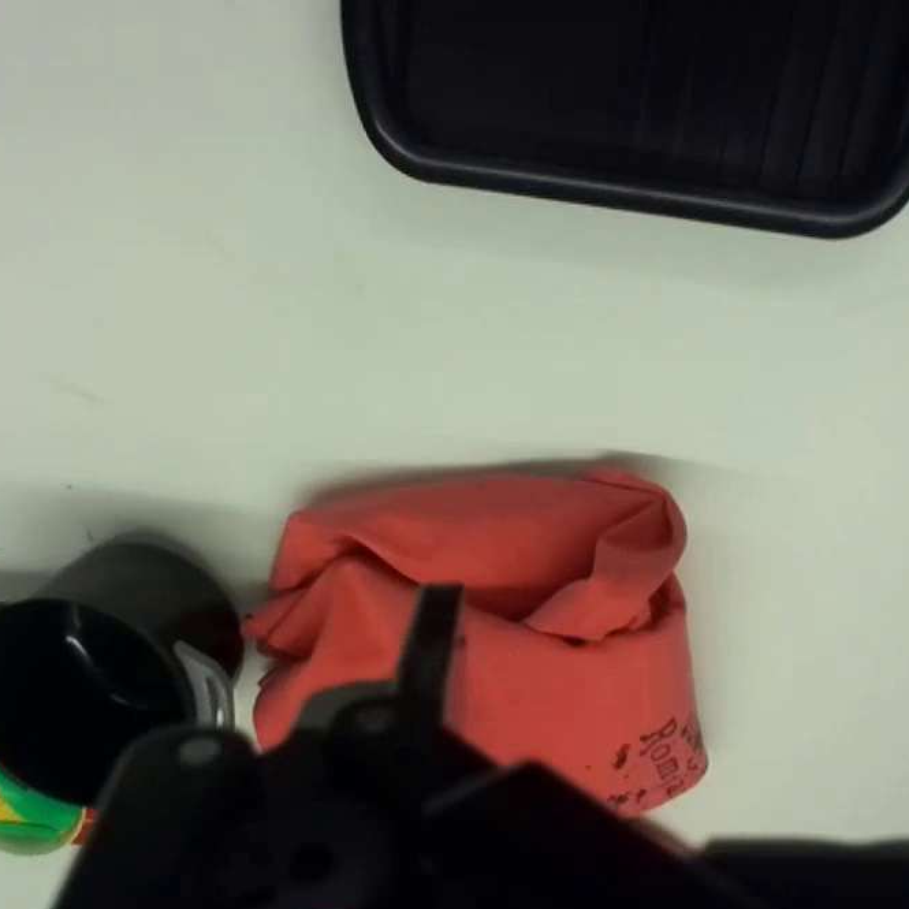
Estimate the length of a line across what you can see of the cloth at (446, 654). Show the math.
Physical span: about 21.2 cm
Edges: (272, 669), (687, 635)
Span in pixels = sqrt((687 - 272)^2 + (669 - 635)^2) = 416 px
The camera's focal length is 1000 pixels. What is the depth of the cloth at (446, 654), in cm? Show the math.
Depth = focal length * physical span / span in pixels = 1000 * 21.2 / 416 = 51.0 cm
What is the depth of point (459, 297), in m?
0.474
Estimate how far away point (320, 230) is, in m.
0.467
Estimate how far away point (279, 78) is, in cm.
44.5
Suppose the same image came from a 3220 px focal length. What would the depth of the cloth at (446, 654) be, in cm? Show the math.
Depth = focal length * physical span / span in pixels = 3220 * 21.2 / 416 = 164.1 cm
